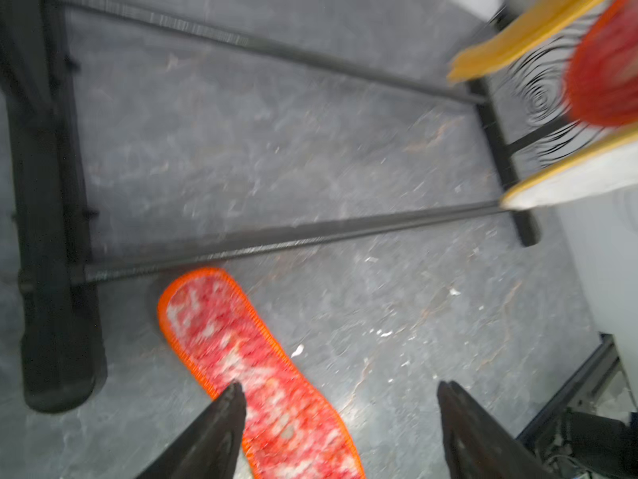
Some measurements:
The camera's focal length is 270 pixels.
The surface at [332, 249] is at a depth of 26.5 centimeters.
Looking through the camera, the surface at [390, 184] is about 32.5 centimeters away.
The surface at [215, 44] lies at roughly 26.3 centimeters from the camera.
